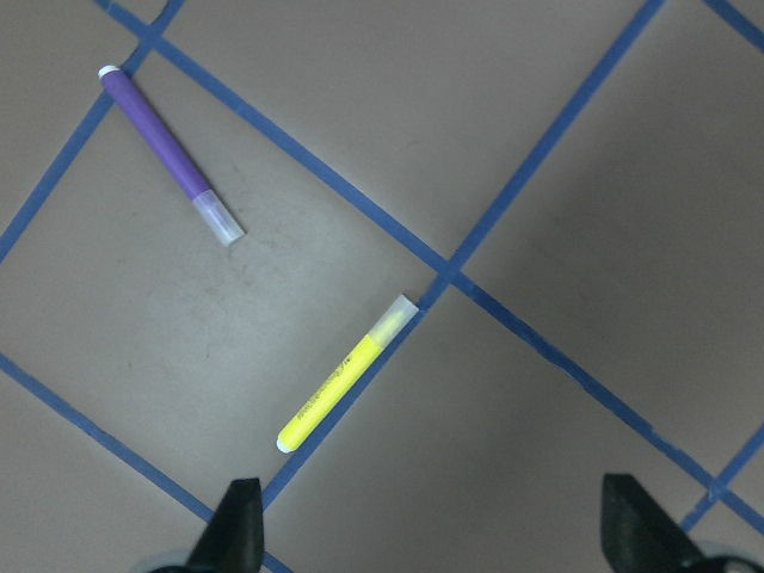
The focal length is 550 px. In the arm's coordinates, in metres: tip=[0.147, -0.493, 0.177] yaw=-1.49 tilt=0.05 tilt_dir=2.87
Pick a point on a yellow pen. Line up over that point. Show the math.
Yellow pen: at (401, 310)
Where the gripper would land: (411, 337)
Offset right in the picture ~ -0.006 m
Offset up in the picture ~ 0.017 m
Picture right, in the arm's axes = (cos(yaw), sin(yaw)) = (cos(-1.49), sin(-1.49)) = (0.081, -0.997)
Picture up, in the arm's axes = (-sin(yaw), cos(yaw)) = (0.997, 0.081)
Move = offset right * picture right + offset up * picture up = -0.006 * (0.081, -0.997) + 0.017 * (0.997, 0.081) = (0.016, 0.007) m
Goal = tip + move = (0.147, -0.493) + (0.016, 0.007) = (0.163, -0.486) m
Length of the move = sqrt(0.016**2 + 0.007**2) = 0.017 m
Lined up before the move (within 0.02 m)? 0.017 < 0.02, so yes
